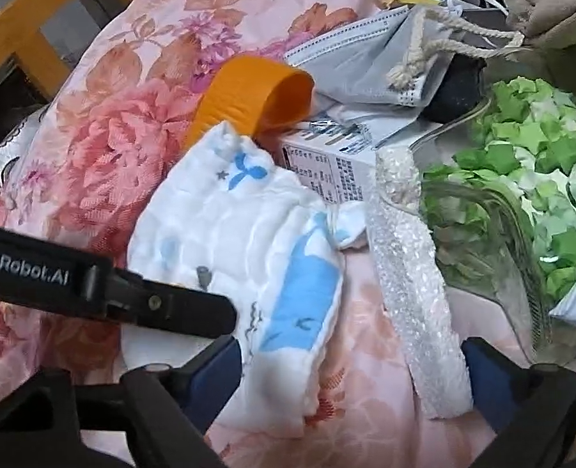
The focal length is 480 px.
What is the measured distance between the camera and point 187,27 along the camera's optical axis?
0.392 metres

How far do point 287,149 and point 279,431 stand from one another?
6.03 inches

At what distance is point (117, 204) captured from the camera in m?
0.304

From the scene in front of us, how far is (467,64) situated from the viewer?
211 mm

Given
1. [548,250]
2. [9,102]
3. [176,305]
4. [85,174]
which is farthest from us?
[9,102]

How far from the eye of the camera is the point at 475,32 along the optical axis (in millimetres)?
219

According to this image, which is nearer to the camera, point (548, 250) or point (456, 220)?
point (548, 250)

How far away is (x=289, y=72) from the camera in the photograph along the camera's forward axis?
242mm

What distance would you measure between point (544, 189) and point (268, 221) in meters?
0.118

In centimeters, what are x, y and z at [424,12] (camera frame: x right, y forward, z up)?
(6.4, 20.8, 10.9)

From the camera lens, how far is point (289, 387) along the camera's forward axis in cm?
17.7

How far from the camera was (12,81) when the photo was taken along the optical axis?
1851 mm

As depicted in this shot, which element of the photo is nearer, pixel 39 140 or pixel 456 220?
pixel 456 220

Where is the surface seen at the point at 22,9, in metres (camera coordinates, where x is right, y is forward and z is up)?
(-0.354, 0.495, 0.283)

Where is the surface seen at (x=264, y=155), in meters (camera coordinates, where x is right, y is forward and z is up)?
(-0.012, 0.236, 0.039)

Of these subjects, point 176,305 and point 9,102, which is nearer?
point 176,305

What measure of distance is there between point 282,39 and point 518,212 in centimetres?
29.1

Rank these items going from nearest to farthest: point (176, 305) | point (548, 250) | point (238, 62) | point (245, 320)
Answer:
point (548, 250)
point (176, 305)
point (245, 320)
point (238, 62)

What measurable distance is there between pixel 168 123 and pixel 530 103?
0.239 m

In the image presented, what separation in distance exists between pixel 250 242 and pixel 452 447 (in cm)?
12.0

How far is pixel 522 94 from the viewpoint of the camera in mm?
195

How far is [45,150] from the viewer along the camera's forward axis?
36.3 centimetres

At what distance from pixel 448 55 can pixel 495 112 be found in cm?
3.6
